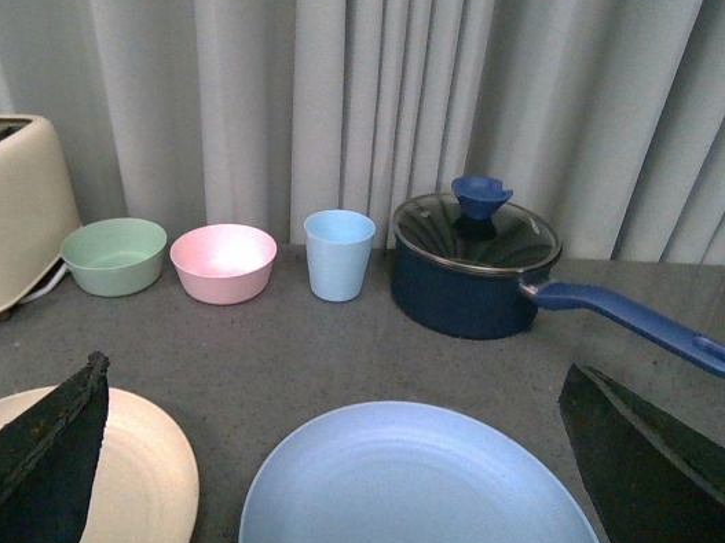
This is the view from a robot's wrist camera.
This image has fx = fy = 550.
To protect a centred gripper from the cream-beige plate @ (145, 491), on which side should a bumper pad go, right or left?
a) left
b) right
a
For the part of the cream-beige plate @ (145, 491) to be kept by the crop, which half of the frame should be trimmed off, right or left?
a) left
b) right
b
